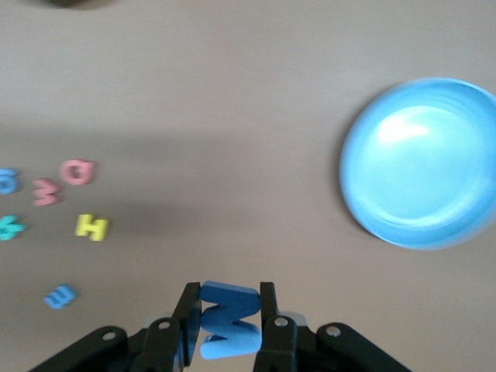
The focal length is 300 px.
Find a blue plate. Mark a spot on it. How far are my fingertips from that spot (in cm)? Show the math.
Where the fingertips would meet: pixel (229, 296), depth ≈ 16.4 cm
Blue plate: pixel (417, 170), depth ≈ 36.2 cm
Forward = object depth - fingertip depth = 36.2 - 16.4 = 19.8 cm
Right of the fingertips ≈ 21.5 cm
Down from the fingertips ≈ -8.0 cm
Total distance = sqrt(forward^2 + right^2 + down^2) = sqrt(19.8^2 + 21.5^2 + (-8.0)^2) = 30.3 cm
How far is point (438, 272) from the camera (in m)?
0.399
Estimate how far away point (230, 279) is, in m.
0.408
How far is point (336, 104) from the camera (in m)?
0.354
